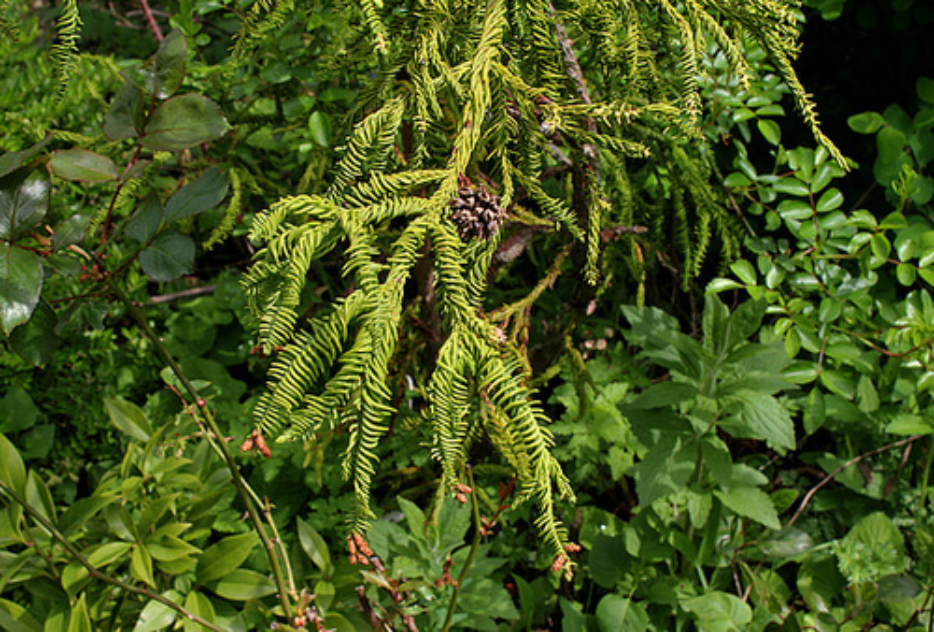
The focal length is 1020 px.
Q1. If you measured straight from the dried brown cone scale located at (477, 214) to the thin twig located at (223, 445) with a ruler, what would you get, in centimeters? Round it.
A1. 13

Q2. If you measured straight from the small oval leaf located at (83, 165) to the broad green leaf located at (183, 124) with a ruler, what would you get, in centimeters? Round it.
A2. 4

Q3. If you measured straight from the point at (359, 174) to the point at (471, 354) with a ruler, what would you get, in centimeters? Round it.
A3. 8

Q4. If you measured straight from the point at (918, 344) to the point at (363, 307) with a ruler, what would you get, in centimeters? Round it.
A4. 32

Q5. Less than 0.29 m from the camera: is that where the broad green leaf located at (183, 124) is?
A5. no

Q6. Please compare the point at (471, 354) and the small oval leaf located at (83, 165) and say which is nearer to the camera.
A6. point at (471, 354)

